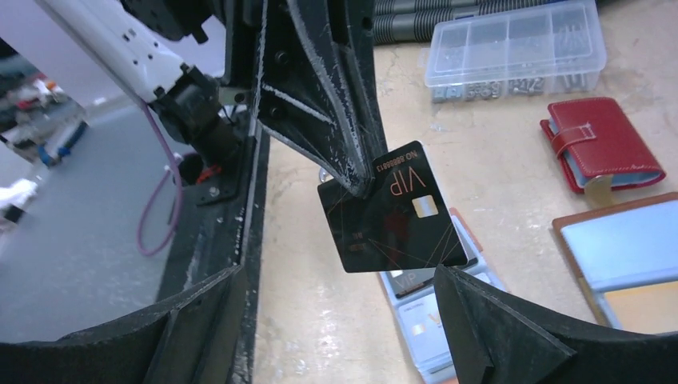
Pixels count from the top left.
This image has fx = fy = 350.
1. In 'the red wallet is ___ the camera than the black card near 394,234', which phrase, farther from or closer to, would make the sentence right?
Farther from.
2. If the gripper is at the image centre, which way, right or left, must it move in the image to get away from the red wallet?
Left.
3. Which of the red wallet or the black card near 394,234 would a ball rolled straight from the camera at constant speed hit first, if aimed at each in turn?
The black card.
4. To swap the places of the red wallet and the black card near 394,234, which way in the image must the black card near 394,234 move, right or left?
Right.
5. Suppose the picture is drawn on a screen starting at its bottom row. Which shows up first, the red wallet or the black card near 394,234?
The black card.
